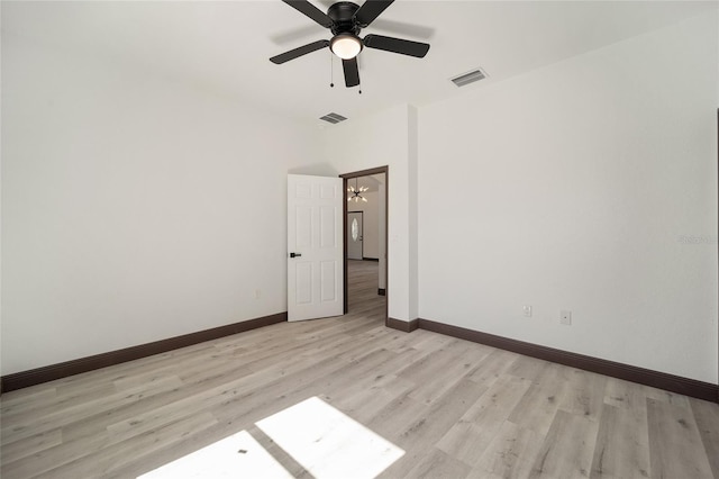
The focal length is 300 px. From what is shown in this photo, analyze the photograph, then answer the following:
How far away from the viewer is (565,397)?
7.73ft

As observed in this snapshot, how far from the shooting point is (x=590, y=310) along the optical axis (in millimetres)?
2801

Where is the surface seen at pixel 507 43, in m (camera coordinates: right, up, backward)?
(1.32, 1.75, -2.68)

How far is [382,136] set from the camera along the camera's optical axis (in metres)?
4.20

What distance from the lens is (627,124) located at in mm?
2615

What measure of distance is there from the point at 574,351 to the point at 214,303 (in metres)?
3.95

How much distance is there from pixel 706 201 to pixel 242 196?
4.55m

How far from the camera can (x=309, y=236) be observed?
4531 millimetres

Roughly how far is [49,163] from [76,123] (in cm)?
45

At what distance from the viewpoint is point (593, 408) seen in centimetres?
220

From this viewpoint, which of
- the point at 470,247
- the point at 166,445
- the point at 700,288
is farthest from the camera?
the point at 470,247

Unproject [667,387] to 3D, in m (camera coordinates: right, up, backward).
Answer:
(2.50, -1.20, -2.44)

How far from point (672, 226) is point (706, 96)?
1021mm

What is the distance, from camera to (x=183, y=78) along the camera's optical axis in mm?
3309

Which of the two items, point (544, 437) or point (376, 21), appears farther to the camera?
point (376, 21)

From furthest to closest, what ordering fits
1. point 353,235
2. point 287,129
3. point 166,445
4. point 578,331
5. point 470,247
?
point 353,235, point 287,129, point 470,247, point 578,331, point 166,445

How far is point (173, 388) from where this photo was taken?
8.31ft

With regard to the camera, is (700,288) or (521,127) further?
(521,127)

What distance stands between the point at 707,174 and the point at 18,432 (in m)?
5.22

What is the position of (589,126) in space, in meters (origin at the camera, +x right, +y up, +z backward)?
(2.14, 1.05, -2.79)

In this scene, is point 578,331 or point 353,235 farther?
point 353,235

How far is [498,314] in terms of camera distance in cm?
338

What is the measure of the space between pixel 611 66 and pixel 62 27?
186 inches
